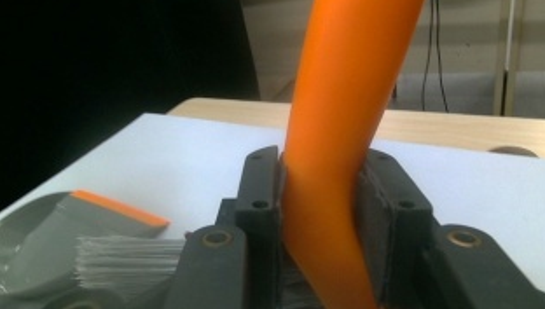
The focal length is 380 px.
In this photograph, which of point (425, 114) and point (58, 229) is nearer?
point (58, 229)

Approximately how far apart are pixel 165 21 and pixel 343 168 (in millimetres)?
1162

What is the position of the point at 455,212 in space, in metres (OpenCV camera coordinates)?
(0.151, 0.048, 0.309)

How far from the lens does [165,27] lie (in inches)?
44.40

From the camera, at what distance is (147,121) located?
24.74 inches

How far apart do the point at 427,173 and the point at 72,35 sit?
0.883m

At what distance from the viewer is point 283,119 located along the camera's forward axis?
0.556 m

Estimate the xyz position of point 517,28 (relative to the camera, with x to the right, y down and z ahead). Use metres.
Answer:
(0.796, -0.408, 1.201)

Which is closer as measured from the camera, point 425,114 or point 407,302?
point 407,302

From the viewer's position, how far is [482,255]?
6.3 cm

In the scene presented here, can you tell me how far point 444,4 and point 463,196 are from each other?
3.780 ft

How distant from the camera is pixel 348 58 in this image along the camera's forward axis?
3.21 inches

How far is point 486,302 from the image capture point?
52 millimetres

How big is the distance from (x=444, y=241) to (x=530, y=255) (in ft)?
0.822

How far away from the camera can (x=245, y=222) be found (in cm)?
7.3

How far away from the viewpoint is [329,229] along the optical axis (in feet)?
0.295

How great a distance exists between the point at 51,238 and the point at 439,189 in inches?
15.83

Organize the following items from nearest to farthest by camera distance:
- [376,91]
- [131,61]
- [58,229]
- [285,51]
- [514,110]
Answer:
1. [376,91]
2. [58,229]
3. [131,61]
4. [514,110]
5. [285,51]

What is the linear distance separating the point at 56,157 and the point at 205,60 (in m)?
0.561

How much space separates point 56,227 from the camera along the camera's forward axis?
16.91 inches

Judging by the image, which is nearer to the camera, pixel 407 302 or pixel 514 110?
pixel 407 302

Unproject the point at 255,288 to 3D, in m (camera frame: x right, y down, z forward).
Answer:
(-0.003, 0.027, 0.076)

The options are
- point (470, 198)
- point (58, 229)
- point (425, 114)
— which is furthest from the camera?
point (425, 114)
